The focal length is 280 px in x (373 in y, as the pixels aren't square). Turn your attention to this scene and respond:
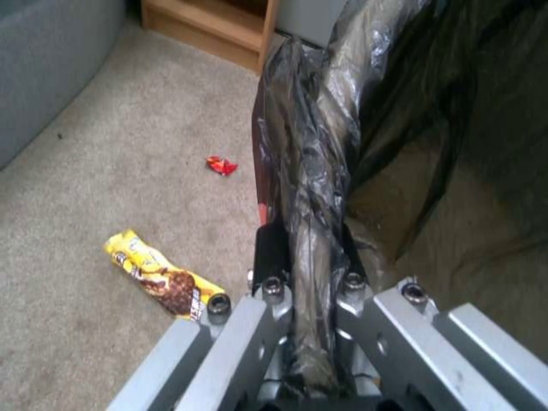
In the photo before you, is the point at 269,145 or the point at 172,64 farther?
the point at 172,64

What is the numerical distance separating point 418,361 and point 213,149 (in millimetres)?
662

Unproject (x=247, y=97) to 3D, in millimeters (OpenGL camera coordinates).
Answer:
(-79, 261, -866)

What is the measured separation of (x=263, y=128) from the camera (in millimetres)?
151

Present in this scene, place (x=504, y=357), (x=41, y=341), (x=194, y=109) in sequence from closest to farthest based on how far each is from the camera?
(x=504, y=357), (x=41, y=341), (x=194, y=109)

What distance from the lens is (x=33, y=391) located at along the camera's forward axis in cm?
35.4

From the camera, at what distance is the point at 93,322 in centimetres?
41.4

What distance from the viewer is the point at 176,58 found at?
859 millimetres

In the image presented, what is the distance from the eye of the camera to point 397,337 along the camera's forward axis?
3.16 inches

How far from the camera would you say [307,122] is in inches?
4.90

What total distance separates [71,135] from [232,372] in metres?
0.673

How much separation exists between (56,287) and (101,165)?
0.211 metres

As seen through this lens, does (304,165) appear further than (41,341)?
No

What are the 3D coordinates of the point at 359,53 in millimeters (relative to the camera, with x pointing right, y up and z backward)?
(41, 56, -134)

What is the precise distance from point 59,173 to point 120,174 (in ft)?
0.332

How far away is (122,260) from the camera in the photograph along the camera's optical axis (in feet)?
1.529

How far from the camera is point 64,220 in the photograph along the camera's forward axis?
0.485 metres

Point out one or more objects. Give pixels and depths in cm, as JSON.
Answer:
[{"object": "dark bag liner", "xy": [311, 189], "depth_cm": 11.5}, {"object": "red scrap", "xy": [222, 165], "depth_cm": 66.5}, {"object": "yellow wrapper", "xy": [162, 281], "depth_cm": 46.2}]
